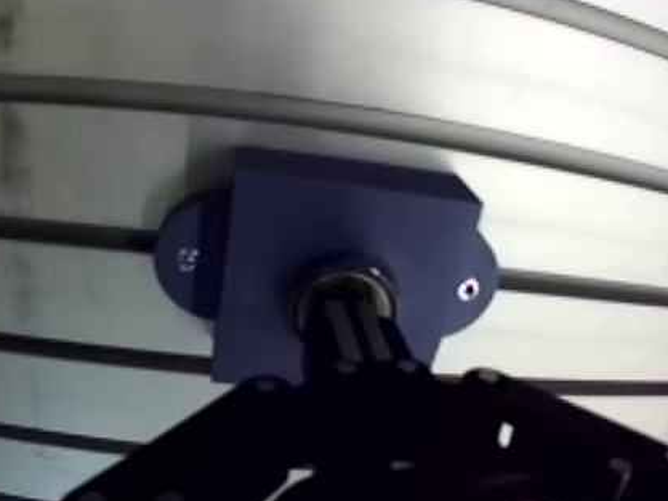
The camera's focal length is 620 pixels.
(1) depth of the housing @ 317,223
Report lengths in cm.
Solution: Around 17.9 cm
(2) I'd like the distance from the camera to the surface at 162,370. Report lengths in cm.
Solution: Around 22.5 cm
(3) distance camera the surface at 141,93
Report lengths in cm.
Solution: Around 18.2 cm
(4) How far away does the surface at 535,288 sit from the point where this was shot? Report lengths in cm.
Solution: Around 23.3 cm
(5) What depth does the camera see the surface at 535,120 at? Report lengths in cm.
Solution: Around 19.8 cm
